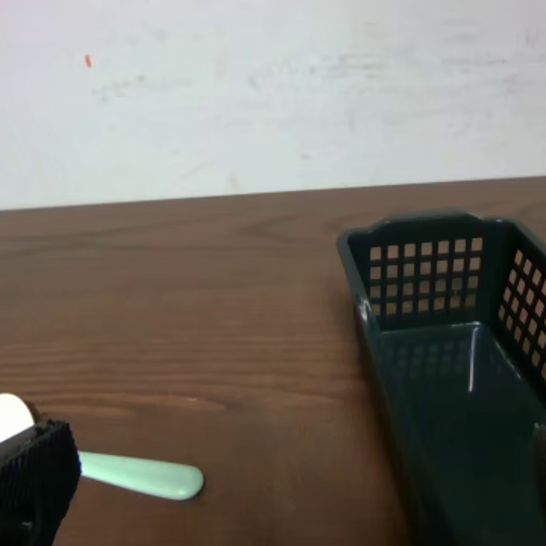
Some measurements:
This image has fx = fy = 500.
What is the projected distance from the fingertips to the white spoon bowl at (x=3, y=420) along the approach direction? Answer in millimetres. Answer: around 163 millimetres
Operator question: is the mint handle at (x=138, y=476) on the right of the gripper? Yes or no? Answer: no
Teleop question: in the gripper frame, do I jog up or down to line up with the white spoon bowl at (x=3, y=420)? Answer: down
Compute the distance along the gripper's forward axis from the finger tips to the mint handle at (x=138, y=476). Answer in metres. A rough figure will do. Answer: around 0.13 metres
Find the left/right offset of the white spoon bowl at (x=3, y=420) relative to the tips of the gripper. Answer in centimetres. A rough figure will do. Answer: 18 centimetres to the left
